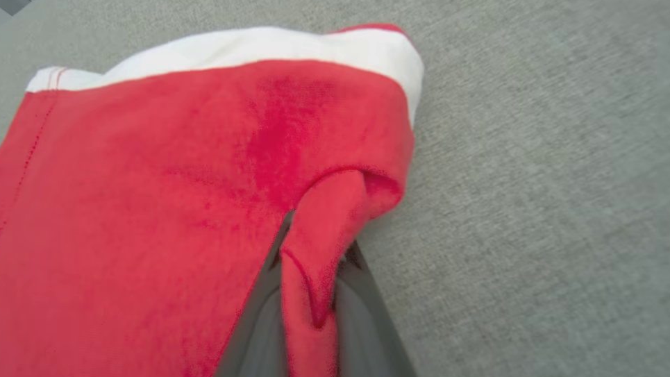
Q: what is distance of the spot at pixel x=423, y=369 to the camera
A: 102 millimeters
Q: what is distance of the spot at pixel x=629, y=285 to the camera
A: 100 millimeters
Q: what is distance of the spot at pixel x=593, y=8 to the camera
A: 129 millimeters
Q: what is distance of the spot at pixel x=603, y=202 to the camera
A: 107 millimeters
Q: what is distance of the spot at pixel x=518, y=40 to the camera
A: 130 millimeters
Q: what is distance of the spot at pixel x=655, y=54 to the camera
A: 119 millimeters
